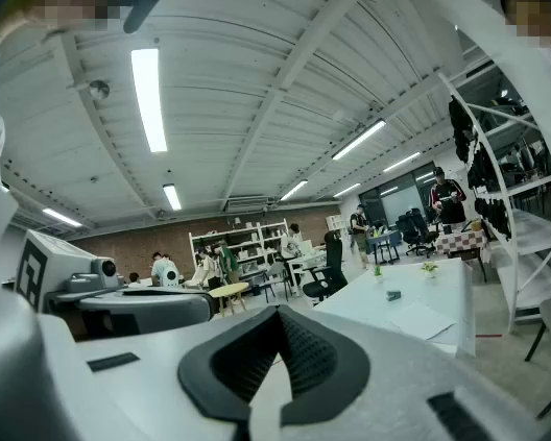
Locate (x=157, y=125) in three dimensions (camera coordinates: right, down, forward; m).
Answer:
(-1.160, -0.953, 1.216)

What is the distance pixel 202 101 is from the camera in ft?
5.186

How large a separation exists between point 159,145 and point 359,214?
4.074m

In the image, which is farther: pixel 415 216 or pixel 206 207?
pixel 206 207

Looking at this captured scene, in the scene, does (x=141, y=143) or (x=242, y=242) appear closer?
(x=141, y=143)

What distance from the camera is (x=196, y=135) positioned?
2.073 metres

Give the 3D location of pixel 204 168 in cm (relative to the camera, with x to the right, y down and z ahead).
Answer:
(-142.8, -105.9, 293.9)

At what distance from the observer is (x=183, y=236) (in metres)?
4.414

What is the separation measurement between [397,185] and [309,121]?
13.692 ft

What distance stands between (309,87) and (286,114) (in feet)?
1.764

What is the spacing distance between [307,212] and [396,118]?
3808 mm

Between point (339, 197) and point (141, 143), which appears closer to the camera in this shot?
point (141, 143)

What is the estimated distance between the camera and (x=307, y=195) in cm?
546.6

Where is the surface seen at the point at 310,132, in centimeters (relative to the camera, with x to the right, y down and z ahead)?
(63.4, -161.6, 266.7)

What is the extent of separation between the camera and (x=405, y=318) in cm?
38.5

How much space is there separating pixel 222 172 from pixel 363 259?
3.808m

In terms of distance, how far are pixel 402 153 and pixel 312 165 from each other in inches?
107.26

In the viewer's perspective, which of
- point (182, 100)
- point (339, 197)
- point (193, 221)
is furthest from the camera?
point (339, 197)

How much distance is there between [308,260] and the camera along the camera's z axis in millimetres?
2784

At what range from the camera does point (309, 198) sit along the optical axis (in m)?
5.437

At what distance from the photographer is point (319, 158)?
3.663 metres

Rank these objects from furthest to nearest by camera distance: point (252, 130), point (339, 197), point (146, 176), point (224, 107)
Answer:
point (339, 197) → point (146, 176) → point (252, 130) → point (224, 107)

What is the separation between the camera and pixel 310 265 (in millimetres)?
2789
